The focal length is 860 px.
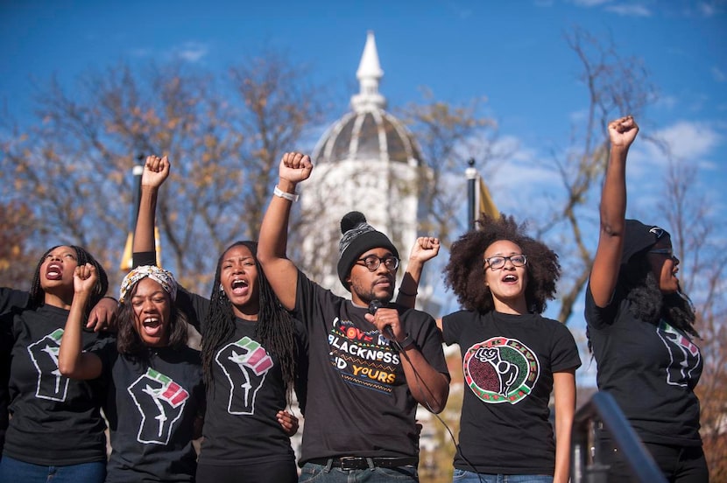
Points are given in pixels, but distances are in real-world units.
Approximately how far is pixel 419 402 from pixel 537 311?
96 cm

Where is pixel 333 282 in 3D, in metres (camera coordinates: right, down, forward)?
(-0.87, 1.17, 24.81)

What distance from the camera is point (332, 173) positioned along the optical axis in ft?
77.6

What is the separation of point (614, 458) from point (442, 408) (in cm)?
146

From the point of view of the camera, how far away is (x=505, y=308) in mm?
4656

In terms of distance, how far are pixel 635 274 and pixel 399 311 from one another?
1248 mm

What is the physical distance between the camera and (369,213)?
24.7 m

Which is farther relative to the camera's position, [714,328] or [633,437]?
[714,328]

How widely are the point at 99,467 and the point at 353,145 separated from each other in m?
19.5

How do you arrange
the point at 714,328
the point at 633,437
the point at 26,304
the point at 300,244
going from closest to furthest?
the point at 633,437, the point at 26,304, the point at 714,328, the point at 300,244

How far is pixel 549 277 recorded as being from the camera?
192 inches

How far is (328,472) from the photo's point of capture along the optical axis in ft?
13.5

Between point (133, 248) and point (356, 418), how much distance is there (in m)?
1.93

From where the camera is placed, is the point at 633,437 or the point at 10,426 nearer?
the point at 633,437

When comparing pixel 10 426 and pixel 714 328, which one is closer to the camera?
pixel 10 426

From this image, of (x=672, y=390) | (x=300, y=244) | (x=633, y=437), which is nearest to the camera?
(x=633, y=437)

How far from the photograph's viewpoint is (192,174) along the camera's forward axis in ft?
71.6

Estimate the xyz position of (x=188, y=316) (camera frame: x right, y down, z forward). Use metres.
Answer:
(-1.02, 0.44, 5.05)

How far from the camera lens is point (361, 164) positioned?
24000 millimetres

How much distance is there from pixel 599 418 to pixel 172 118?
20472 mm

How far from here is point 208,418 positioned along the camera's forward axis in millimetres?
4516

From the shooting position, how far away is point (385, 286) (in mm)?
4398

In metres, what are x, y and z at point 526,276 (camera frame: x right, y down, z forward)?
(0.90, 0.20, 4.79)
